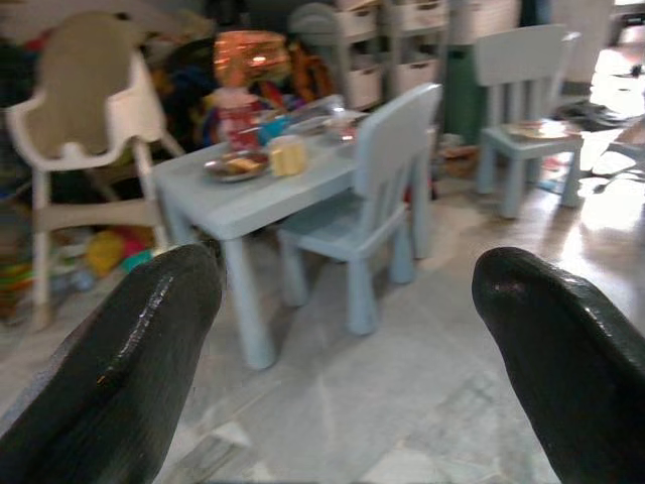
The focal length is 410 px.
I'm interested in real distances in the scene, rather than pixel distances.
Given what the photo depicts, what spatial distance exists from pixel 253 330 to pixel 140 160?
59.0 centimetres

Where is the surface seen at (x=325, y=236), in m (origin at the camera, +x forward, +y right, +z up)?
(1.066, 0.004, 0.016)

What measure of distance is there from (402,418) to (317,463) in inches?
8.29

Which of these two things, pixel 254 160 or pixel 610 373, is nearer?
pixel 610 373

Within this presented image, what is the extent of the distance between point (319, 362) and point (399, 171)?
533 mm

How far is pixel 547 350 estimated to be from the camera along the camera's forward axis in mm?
75

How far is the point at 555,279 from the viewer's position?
0.075 m

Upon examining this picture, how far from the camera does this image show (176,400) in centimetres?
7.9

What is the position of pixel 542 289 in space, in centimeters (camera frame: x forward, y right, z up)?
(7.6, 4.1, -0.9)

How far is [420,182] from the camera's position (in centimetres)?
123.0

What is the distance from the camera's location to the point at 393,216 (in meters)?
1.129

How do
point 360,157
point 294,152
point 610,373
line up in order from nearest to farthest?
point 610,373 < point 360,157 < point 294,152

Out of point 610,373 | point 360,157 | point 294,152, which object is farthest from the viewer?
point 294,152

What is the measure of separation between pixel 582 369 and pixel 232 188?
38.13 inches

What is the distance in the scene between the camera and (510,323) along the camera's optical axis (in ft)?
0.287

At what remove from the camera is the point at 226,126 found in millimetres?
1108

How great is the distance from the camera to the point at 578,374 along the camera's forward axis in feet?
0.218

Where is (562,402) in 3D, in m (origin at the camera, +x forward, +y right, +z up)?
(0.071, 0.042, -0.028)

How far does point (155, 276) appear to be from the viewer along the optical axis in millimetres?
75

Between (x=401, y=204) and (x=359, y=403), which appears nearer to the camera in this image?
(x=359, y=403)

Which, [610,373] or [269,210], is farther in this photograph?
[269,210]

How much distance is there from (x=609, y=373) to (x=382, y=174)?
88.9 centimetres
